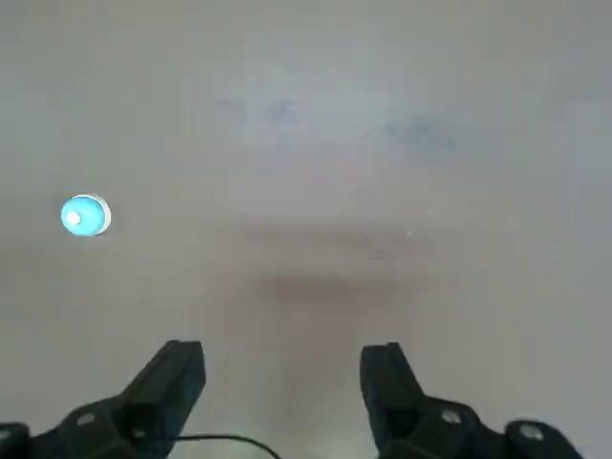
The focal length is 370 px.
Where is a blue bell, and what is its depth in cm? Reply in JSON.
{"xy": [86, 212], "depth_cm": 53.4}
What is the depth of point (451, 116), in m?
0.529
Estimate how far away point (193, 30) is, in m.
0.511
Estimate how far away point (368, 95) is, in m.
0.525
